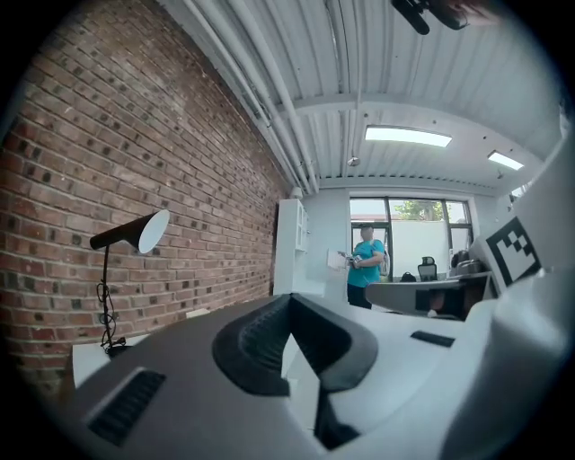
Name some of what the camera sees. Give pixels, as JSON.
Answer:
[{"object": "lamp", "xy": [136, 236]}]

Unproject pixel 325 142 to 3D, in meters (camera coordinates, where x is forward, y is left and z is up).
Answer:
(1.896, -0.597, 1.380)

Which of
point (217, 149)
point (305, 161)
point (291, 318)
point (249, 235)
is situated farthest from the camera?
point (305, 161)

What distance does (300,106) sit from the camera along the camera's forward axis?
112.0cm

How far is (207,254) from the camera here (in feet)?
2.604

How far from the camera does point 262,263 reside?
4.901 feet

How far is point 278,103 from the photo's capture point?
114.6cm

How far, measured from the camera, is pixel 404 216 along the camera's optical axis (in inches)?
103.17

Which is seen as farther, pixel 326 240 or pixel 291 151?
pixel 326 240

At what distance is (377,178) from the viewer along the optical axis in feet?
8.414

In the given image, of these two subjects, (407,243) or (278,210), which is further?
(407,243)

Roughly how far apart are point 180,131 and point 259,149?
947 millimetres

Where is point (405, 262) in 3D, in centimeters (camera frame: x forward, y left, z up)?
(245.2, -265.0, -75.5)

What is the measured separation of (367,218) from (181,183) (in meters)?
3.242

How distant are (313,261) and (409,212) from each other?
261.0 cm

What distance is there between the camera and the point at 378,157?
2000 millimetres

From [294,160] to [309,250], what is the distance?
1.759m

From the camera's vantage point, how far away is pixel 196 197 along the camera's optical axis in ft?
2.315
